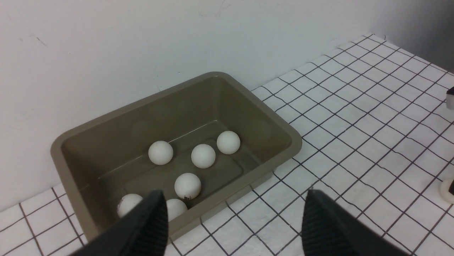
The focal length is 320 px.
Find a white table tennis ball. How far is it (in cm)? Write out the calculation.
Position in the image: (160, 150)
Edge pixels: (152, 144), (169, 161)
Size in pixels = √((169 − 152)² + (161 − 144)²) = 24 px
Physical size ≈ 4.0 cm
Distance = focal length × physical size / size in pixels = 320 × 4.0 / 24 = 53.3 cm
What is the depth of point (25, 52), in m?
0.37
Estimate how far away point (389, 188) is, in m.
0.50
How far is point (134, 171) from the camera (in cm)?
52.7
